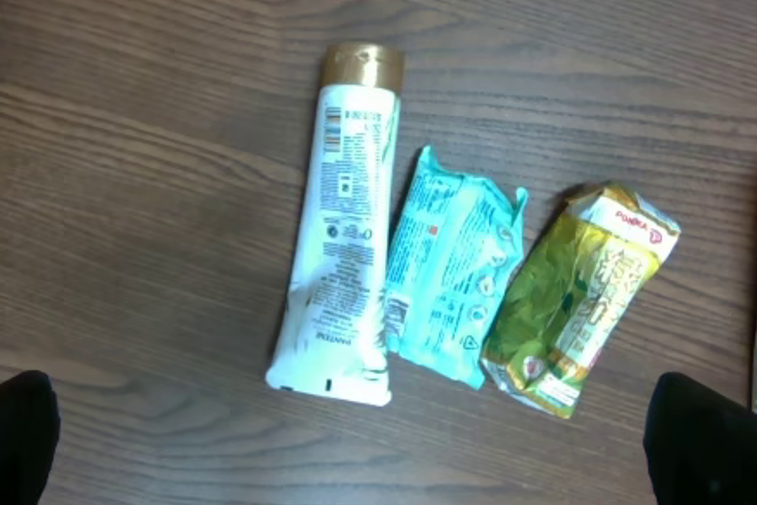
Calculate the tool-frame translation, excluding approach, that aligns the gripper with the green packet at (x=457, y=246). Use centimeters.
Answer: right 7.0, down 10.1
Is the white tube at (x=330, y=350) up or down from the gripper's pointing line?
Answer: down
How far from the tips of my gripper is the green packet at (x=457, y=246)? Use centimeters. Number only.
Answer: 25.8
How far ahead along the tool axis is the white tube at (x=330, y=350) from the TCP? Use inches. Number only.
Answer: 7.5
